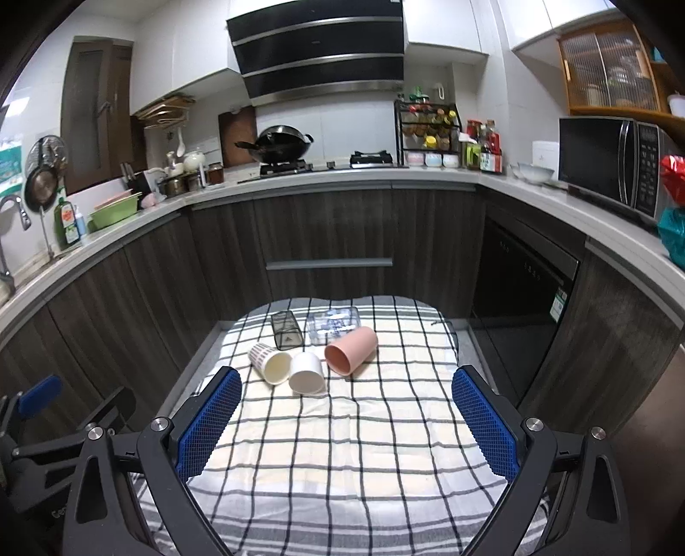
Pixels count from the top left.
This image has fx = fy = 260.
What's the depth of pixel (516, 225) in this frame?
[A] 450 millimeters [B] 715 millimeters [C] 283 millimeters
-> B
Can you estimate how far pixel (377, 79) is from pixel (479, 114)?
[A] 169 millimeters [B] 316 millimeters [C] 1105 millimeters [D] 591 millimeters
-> D
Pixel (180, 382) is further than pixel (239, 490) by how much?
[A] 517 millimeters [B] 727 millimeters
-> B
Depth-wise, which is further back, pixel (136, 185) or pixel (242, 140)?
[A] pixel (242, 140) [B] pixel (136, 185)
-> A
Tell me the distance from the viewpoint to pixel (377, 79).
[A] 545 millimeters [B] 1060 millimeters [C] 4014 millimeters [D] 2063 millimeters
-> B
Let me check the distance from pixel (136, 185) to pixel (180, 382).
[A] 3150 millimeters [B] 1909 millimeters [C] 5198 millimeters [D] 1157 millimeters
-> D
